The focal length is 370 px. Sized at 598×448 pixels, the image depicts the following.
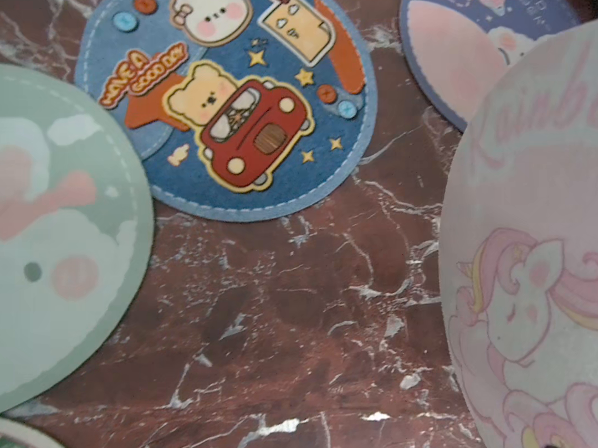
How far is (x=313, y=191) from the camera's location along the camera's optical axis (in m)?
0.235

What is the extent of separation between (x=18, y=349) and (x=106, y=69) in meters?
0.150

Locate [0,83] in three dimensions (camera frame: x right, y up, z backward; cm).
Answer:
(-15.9, 7.0, -23.3)

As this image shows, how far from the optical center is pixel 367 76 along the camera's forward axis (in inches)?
10.40

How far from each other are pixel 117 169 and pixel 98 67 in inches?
2.49

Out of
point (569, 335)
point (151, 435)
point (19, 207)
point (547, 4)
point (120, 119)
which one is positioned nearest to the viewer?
point (569, 335)

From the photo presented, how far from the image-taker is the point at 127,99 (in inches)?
9.42

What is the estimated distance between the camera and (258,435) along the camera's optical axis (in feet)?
0.635

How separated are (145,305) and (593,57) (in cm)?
21.4

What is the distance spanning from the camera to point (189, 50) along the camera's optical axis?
0.254 metres

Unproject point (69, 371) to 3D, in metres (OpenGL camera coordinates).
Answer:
(-0.109, -0.068, -0.194)

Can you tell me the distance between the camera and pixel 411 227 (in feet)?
0.777

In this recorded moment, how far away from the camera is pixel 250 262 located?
22.0 centimetres

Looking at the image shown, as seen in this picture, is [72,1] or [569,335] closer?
[569,335]

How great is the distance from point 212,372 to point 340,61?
205mm

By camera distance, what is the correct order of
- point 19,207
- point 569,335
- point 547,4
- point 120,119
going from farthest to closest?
point 547,4 → point 120,119 → point 19,207 → point 569,335

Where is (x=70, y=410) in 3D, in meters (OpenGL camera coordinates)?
(-0.108, -0.085, -0.191)

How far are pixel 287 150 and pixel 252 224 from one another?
0.050m

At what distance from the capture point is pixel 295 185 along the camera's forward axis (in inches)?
9.25

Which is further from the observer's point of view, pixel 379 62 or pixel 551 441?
pixel 379 62

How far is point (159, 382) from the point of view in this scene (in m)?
0.197

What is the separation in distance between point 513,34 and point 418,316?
23.6cm

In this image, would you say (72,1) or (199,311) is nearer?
(199,311)
